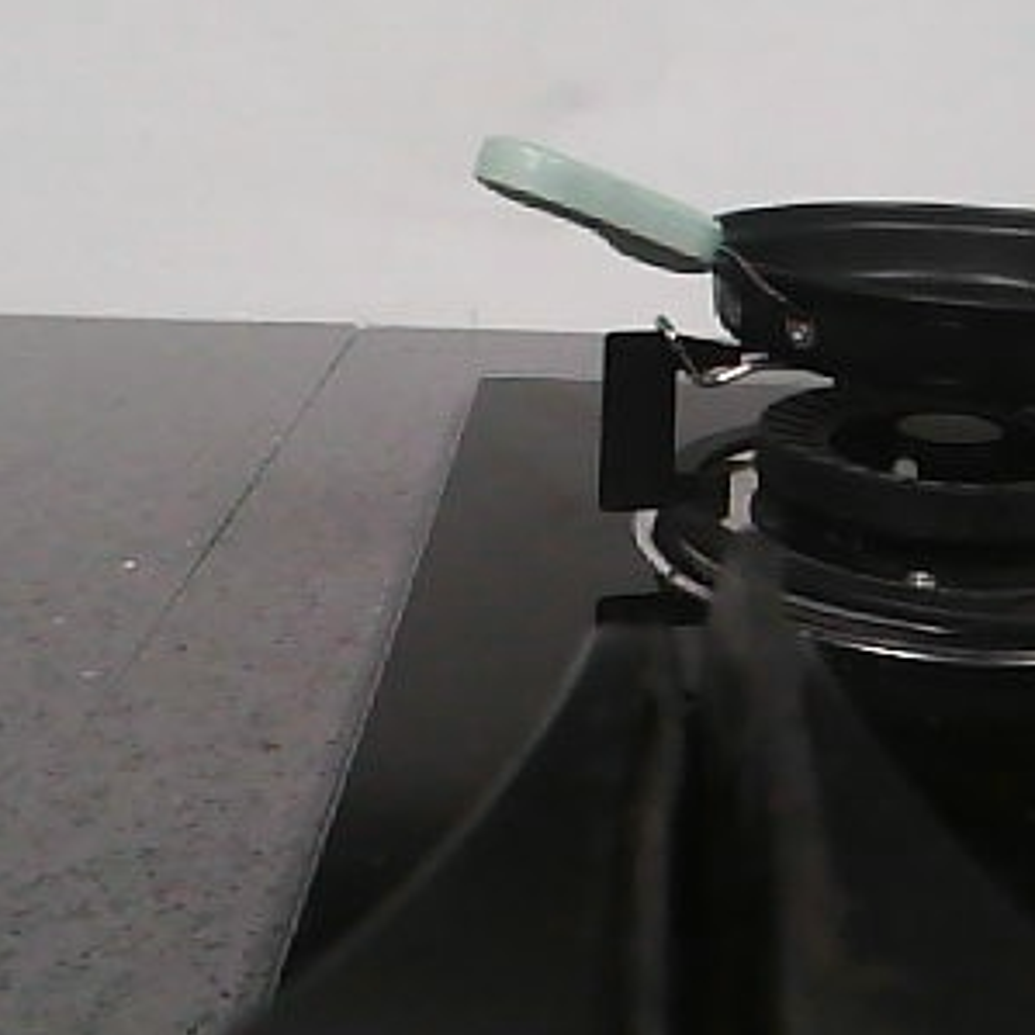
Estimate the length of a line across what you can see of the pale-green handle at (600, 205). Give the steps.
Actual size ≈ 6.0 cm
Edges: (478, 154), (711, 252)
Size in pixels = sqrt((711 - 478)^2 + (252 - 154)^2) = 253 px
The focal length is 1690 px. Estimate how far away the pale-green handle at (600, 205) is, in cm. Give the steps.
Depth = focal length * actual size / size in pixels = 1690 * 6.0 / 253 = 40.1 cm
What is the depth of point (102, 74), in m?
0.708
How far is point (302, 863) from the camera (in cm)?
32.0
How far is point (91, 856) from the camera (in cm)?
32.2
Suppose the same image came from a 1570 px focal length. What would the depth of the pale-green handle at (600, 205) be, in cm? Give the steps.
Depth = focal length * actual size / size in pixels = 1570 * 6.0 / 253 = 37.2 cm
